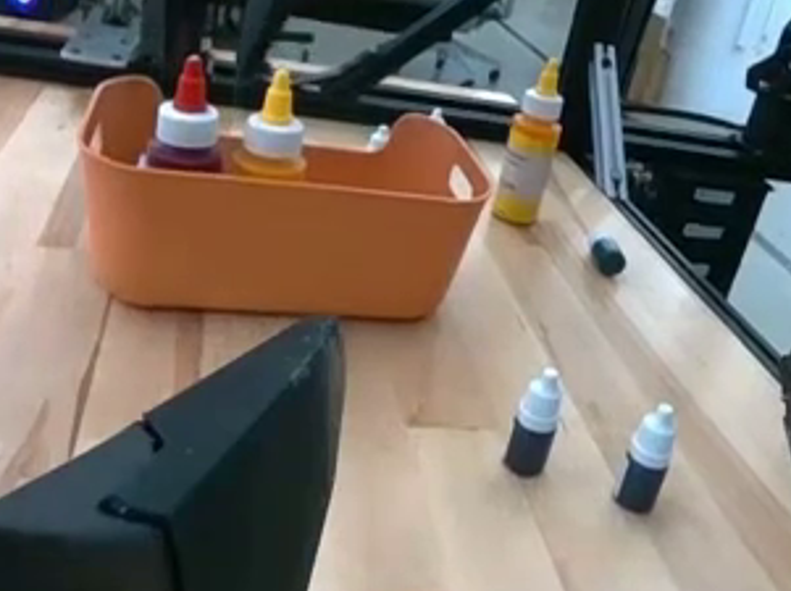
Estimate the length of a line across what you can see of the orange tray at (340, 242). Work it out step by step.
Physical size ≈ 18.7 cm
Edge pixels: (86, 183), (468, 237)
Size in the image = √((468 - 86)² + (237 - 183)²) = 386 px
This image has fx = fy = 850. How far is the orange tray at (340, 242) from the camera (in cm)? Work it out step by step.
Distance = focal length · physical size / size in the image = 850 · 18.7 / 386 = 41.2 cm
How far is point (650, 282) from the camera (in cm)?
58.5
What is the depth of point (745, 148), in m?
1.04
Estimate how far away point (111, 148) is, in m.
0.46
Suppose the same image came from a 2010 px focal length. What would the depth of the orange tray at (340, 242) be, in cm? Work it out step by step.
Distance = focal length · physical size / size in the image = 2010 · 18.7 / 386 = 97.4 cm
